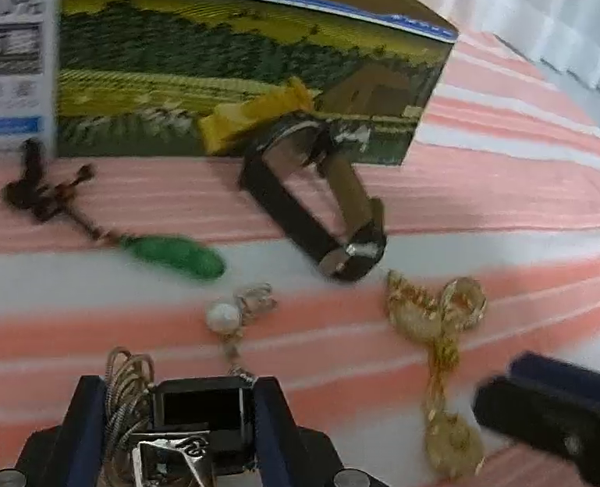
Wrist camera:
Please report the distance between the lens and the surface at 493,465. (Unit: m)

~0.155 metres

How far is the surface at 117,150 from me, looking through this camera in m?

~0.193 metres

Tell me which of the surface at 551,376 and the surface at 9,246 is more distant from the lens.

The surface at 551,376

How far back from the lens is the surface at 281,161 in m?

~0.212 metres

Is the surface at 267,443 further back in the scene than the surface at 250,350? True or false?

False

how far apart the surface at 551,376 and the surface at 493,465
(Unit: m)

~0.042 metres

